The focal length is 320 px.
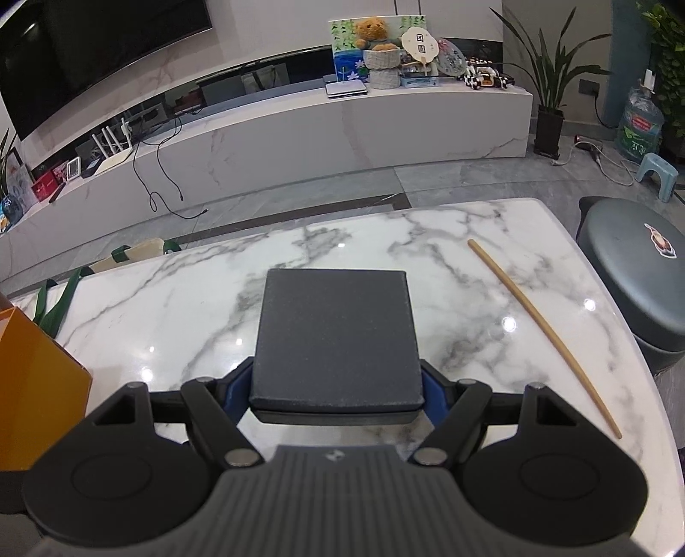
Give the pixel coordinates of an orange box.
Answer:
(34, 394)

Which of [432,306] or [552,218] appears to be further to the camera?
[552,218]

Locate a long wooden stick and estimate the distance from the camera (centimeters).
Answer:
(543, 326), 21.9 centimeters

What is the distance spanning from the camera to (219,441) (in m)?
0.061

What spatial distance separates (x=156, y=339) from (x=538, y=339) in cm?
34.2

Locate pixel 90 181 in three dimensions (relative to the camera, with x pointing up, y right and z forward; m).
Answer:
(0.477, -1.092, 1.057)

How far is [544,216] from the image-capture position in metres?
0.310

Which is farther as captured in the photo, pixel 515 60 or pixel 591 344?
pixel 515 60

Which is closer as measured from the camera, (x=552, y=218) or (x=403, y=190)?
(x=552, y=218)

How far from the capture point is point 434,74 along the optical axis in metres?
1.015

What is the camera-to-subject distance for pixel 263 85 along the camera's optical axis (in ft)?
3.909

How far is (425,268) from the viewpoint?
285mm

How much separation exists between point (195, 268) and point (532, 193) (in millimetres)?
1159

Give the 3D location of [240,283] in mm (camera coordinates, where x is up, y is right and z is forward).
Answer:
(5, -95, 308)

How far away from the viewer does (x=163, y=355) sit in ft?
0.863

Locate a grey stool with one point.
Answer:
(638, 287)

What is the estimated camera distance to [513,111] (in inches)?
39.93

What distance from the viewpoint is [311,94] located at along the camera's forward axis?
1.113 m

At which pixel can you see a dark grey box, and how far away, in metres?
[336, 339], 0.125 metres

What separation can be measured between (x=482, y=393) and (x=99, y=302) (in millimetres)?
426

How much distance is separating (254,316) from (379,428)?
145 millimetres
